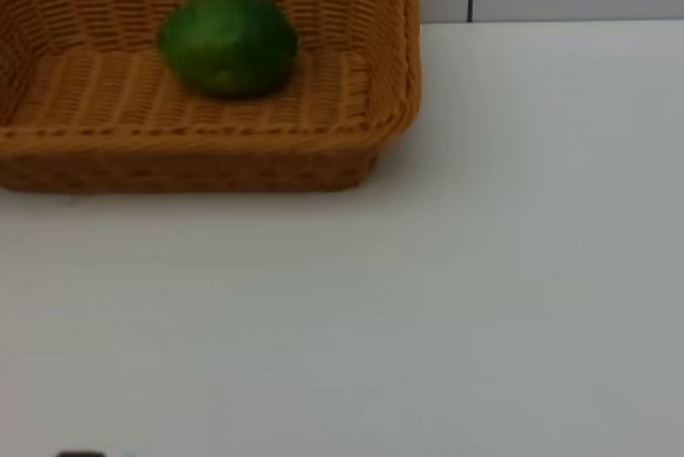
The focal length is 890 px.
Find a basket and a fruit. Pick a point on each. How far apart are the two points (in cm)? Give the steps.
Basket: pixel (181, 165), depth ≈ 52.4 cm
Fruit: pixel (226, 40), depth ≈ 57.8 cm
Difference in the image plane ≈ 8.7 cm
Depth difference = 57.8 - 52.4 = 5.4 cm
Straight-line distance = sqrt(difference in the image plane^2 + depth difference^2) = sqrt(8.7^2 + 5.4^2) = 10.2 cm
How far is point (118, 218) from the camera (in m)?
0.54
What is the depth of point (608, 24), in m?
0.69
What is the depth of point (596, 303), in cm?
50.1
